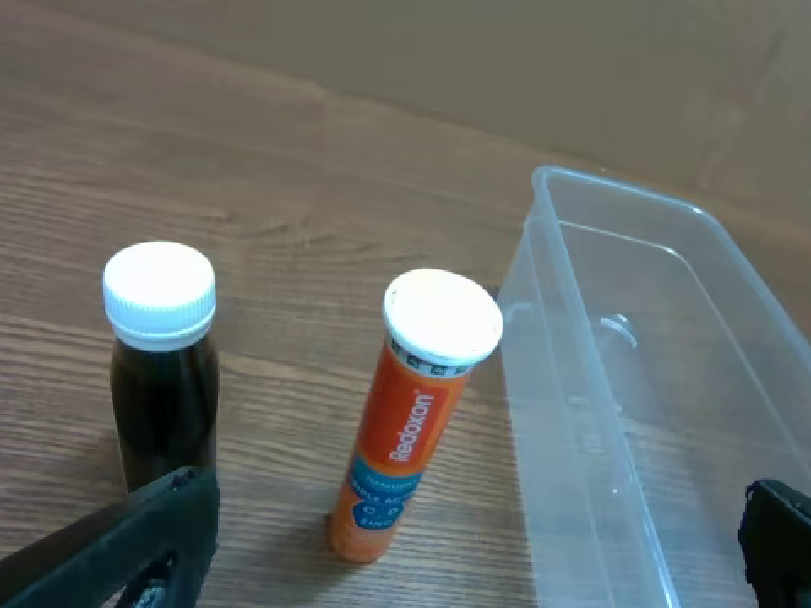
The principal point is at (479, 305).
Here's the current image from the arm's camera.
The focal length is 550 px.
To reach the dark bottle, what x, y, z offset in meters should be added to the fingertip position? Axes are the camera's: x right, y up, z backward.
-0.092, 0.043, -0.063
